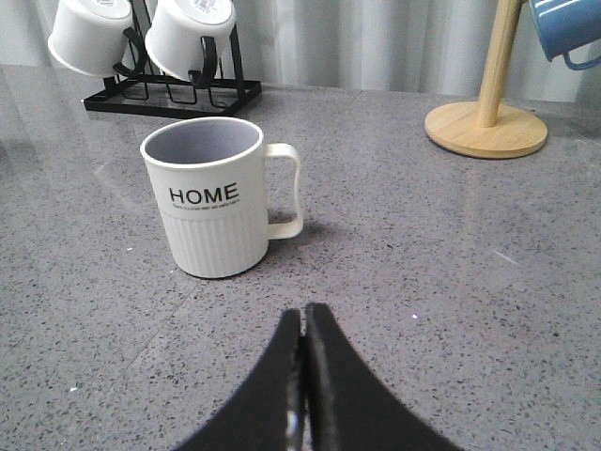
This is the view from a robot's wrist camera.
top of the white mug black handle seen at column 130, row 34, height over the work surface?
10.6 centimetres
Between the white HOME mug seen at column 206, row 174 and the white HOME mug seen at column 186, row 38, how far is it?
30.5 centimetres
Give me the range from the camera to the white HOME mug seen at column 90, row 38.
57.6 centimetres
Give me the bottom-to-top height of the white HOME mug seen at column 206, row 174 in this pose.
9.6 centimetres
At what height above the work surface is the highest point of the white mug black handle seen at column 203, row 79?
10.8 centimetres
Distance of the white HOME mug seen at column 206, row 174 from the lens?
28.9 centimetres
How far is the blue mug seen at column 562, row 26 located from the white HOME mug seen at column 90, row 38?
51.9 centimetres
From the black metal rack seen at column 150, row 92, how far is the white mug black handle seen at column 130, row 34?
13.0 centimetres
